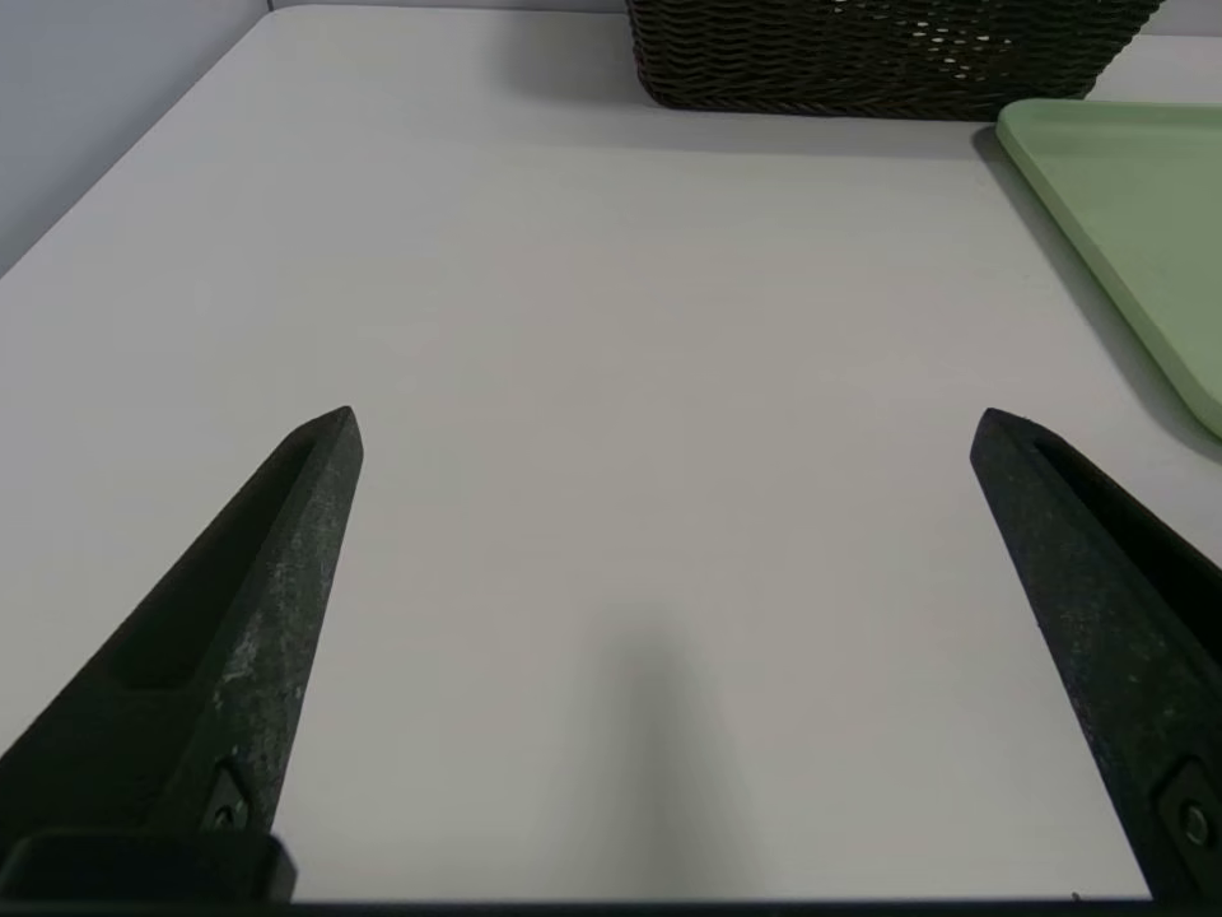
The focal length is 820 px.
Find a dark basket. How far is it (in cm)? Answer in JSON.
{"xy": [887, 59], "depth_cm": 40.5}
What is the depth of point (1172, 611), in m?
0.082
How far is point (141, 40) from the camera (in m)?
0.423
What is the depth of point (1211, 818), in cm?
7.3
